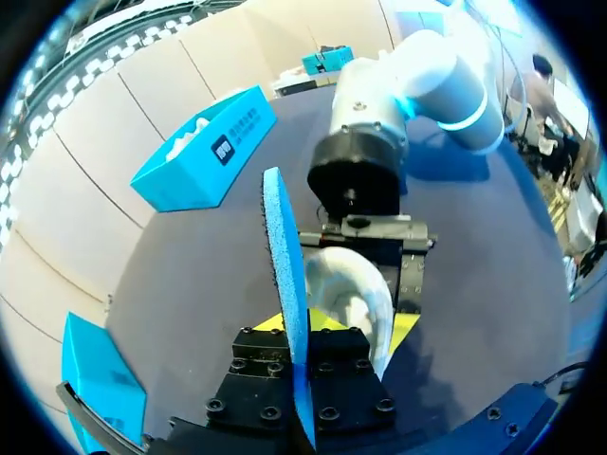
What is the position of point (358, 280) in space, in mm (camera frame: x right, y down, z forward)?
(28, 24, 97)

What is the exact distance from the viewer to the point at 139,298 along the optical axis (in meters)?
0.320

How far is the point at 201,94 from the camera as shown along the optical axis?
161.7 cm

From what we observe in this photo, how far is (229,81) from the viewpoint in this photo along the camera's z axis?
1.723 metres

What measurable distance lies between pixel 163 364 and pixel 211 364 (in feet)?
0.376

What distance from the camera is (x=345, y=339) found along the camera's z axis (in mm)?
80

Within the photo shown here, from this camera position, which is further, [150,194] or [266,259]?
[150,194]

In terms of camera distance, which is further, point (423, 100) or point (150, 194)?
point (150, 194)

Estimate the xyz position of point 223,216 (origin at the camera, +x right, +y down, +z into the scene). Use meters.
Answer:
(-0.150, -0.030, 0.362)

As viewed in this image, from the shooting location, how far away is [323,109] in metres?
0.513

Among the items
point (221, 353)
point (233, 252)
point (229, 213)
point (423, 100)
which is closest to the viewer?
point (423, 100)

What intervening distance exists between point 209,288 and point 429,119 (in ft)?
1.846

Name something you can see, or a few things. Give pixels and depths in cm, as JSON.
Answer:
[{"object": "blue insole", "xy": [285, 275], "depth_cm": 7.5}]

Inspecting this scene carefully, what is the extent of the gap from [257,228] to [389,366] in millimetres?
261

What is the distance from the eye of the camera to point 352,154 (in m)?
0.114

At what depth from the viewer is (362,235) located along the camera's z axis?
162 millimetres

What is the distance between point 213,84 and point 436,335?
2569 millimetres

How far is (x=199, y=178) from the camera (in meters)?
0.335
